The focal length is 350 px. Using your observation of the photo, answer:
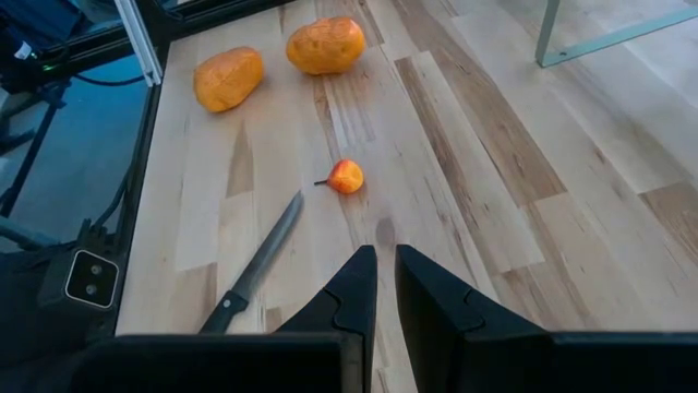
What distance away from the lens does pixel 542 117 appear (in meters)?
0.334

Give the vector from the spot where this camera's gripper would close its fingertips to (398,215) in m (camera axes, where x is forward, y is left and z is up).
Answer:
(0.200, -0.026, 0.003)

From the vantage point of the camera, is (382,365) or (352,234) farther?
(352,234)

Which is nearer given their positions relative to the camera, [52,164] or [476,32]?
[476,32]

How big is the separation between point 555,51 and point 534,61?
0.025m

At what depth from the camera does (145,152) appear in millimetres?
432

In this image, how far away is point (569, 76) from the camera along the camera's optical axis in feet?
1.160

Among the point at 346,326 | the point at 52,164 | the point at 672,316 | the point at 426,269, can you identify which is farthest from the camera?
the point at 52,164

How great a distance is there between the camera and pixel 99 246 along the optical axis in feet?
1.069

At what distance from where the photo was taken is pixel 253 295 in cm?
29.7

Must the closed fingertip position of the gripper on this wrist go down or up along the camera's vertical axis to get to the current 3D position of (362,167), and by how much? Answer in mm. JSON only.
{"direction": "up", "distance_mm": 48}

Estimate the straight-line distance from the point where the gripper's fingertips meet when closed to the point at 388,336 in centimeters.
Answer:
17.1

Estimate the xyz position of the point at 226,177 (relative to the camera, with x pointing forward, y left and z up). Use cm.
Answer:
(37.9, 14.1, 2.2)

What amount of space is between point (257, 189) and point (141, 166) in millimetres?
171

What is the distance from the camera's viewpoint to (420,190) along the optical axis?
31.9 cm

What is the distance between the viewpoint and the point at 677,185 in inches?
10.71

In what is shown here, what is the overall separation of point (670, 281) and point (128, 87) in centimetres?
66.8

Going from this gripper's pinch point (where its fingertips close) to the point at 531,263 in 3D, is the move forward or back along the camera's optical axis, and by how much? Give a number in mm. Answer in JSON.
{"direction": "forward", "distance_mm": 155}

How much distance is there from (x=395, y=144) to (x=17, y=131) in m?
2.931

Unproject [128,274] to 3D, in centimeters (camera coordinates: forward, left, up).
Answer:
(33.7, 22.1, -7.4)

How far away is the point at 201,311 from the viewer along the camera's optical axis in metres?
0.299

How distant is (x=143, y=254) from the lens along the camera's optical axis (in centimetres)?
34.5

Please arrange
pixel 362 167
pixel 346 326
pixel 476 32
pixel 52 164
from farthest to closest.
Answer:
pixel 52 164 → pixel 476 32 → pixel 362 167 → pixel 346 326

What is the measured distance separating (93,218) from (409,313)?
1.373 feet

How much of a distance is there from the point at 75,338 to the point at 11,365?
0.060 metres

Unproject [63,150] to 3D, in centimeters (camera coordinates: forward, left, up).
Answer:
(191.9, 161.4, 26.1)

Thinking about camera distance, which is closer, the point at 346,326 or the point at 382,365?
the point at 346,326
